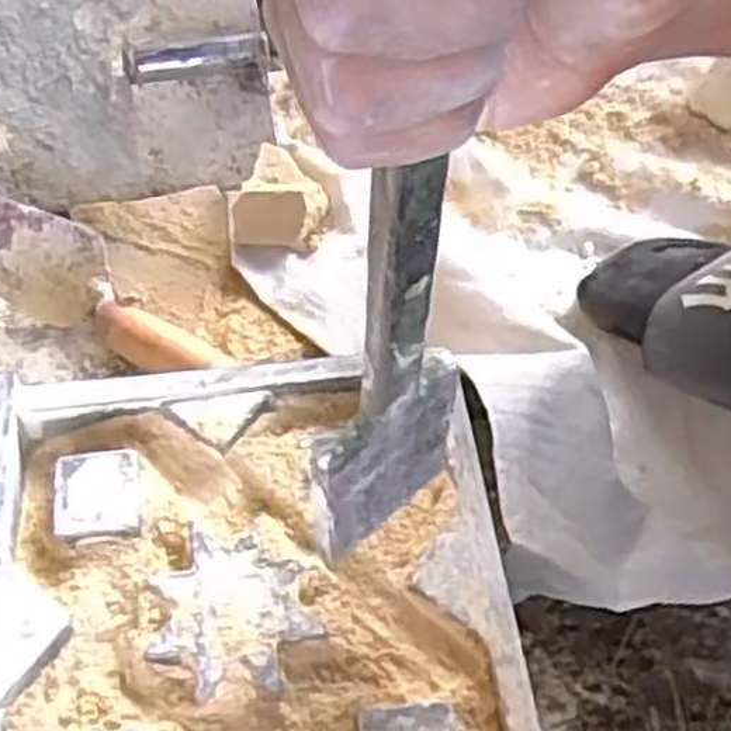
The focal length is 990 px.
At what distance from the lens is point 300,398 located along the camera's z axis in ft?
1.612

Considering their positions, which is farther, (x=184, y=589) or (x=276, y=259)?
(x=276, y=259)

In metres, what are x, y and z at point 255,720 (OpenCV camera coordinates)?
(-0.046, 0.143, 0.421)

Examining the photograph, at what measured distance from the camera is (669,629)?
0.572m

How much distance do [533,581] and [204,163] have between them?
1.233 ft

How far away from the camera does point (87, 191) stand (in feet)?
2.231

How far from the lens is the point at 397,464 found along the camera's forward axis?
0.376 m

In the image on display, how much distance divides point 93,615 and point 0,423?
3.94 inches

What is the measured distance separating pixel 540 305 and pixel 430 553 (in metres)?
0.275

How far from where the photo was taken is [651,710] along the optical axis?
55.4 cm

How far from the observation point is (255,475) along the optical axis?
47.1 centimetres

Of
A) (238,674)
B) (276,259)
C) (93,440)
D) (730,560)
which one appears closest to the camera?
(238,674)

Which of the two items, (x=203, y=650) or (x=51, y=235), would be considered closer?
(x=203, y=650)

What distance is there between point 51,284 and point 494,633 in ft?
1.192

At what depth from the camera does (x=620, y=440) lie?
615 millimetres

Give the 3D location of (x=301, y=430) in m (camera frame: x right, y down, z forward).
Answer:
(-0.032, 0.031, 0.485)

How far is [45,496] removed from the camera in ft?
1.569

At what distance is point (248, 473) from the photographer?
0.472 metres

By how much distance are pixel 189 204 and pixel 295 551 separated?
0.306 metres

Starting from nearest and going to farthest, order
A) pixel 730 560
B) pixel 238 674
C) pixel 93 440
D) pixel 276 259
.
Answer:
pixel 238 674, pixel 93 440, pixel 730 560, pixel 276 259

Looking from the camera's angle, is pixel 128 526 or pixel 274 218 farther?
pixel 274 218

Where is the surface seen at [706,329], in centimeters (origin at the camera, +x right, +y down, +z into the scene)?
(20.2, -2.3, 60.7)

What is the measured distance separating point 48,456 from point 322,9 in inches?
14.94
